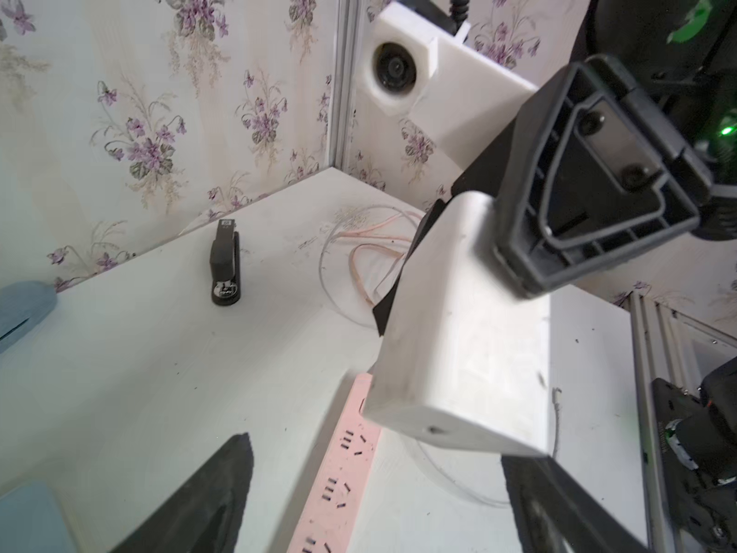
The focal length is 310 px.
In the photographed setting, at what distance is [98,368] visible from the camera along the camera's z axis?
1.146ft

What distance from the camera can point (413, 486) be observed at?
12.32 inches

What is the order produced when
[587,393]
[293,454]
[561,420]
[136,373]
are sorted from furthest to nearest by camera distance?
[587,393]
[561,420]
[136,373]
[293,454]

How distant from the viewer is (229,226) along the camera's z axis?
0.491 metres

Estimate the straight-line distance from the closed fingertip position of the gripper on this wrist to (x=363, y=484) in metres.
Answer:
0.226

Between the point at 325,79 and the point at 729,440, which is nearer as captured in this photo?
the point at 729,440

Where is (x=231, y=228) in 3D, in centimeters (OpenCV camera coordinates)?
(-21.0, -6.9, 48.3)

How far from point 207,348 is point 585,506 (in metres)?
0.403

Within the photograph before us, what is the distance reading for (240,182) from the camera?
62.5 centimetres

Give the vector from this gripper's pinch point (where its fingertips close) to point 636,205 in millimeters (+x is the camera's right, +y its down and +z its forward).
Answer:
(83, -71, 1)

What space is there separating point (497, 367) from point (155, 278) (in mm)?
503

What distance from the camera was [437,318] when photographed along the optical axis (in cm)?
7.1

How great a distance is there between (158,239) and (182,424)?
32.4 centimetres

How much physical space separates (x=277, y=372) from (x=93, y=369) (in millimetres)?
191

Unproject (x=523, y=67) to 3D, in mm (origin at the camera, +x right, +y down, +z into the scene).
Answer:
(284, -357, 551)

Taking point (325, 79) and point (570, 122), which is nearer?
point (570, 122)

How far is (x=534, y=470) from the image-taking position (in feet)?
0.252

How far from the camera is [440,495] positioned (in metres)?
0.312

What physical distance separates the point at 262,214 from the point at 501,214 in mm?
574

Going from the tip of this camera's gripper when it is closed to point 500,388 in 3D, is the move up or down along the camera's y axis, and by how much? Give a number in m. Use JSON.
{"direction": "up", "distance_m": 0.027}

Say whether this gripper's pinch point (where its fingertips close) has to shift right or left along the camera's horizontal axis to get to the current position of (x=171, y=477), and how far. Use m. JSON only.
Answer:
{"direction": "left", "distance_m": 0.183}

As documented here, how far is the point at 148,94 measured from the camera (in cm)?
43.5

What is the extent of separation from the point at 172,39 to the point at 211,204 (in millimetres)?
240

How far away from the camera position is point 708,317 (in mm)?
567

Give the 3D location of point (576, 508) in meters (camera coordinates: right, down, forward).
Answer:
(0.043, 0.045, 0.063)

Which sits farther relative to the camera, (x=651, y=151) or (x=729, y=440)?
(x=729, y=440)

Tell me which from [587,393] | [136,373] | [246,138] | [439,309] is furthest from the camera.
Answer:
[246,138]
